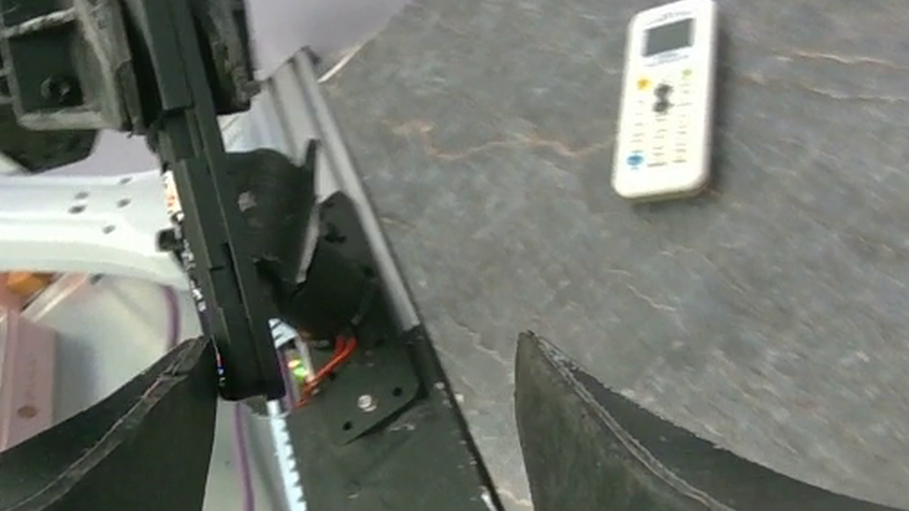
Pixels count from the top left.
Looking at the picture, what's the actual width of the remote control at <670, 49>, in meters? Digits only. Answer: 0.050
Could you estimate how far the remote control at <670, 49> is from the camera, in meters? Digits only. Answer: 0.451
